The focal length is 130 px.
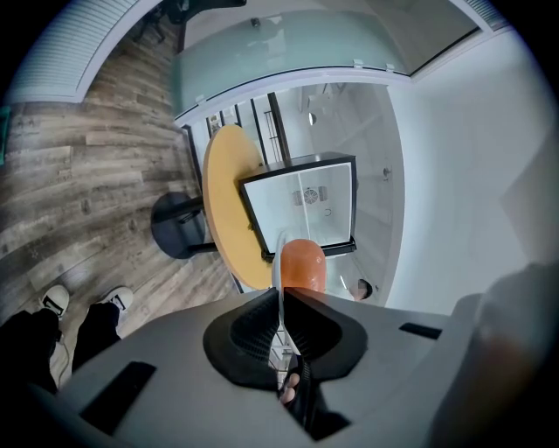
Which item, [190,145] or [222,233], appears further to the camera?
[190,145]

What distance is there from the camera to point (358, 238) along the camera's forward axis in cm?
373.5

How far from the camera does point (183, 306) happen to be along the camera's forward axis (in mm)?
799

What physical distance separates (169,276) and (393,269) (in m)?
2.515

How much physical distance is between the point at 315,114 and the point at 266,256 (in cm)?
433.6

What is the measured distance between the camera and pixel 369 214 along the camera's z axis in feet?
11.692

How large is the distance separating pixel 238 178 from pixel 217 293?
4.193 feet

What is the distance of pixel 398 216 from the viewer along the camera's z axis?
1.265m

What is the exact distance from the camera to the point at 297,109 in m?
3.175

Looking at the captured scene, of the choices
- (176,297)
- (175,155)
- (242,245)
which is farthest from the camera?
(175,155)

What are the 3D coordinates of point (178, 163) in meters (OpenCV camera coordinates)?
(-0.939, -0.556, 0.973)

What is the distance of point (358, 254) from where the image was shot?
3.801 meters

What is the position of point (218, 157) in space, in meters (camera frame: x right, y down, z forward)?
(-0.219, -0.233, 0.414)

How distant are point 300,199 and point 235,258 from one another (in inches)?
18.82

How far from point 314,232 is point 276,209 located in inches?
10.02

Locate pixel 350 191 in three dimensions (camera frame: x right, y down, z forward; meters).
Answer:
(0.282, -0.131, 0.488)

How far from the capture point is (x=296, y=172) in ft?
1.534

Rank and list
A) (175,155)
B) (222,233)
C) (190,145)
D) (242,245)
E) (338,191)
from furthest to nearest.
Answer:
(190,145) → (175,155) → (338,191) → (242,245) → (222,233)

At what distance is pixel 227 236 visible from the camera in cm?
41.3

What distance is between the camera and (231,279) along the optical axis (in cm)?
156.3

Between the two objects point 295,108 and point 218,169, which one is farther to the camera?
point 295,108

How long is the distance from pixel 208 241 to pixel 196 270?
0.325 meters
